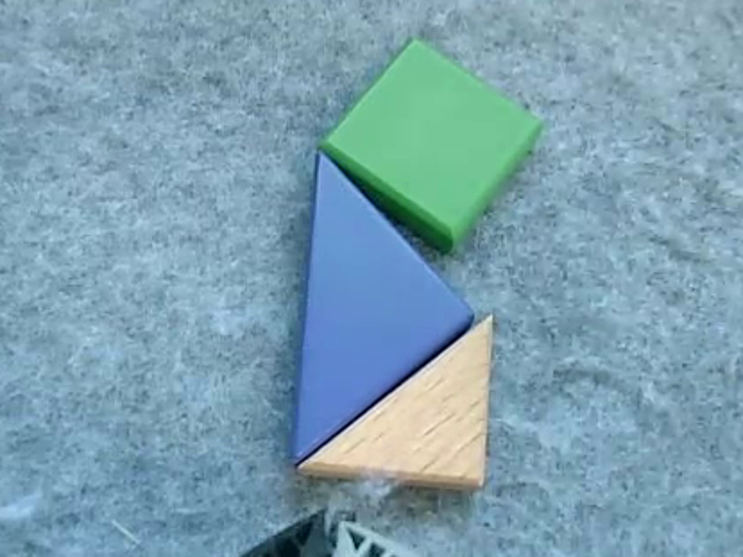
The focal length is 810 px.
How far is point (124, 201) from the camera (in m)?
0.164
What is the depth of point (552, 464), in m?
0.157
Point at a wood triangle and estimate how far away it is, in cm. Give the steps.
Pixel: (416, 434)
Opposite edges: (393, 392), (469, 487)
Size in the image = √((469 - 393)² + (487 - 392)²) = 122 px
True size ≈ 2.3 cm
Depth = focal length × true size / size in the image = 810 × 2.3 / 122 = 15.3 cm
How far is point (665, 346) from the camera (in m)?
0.167
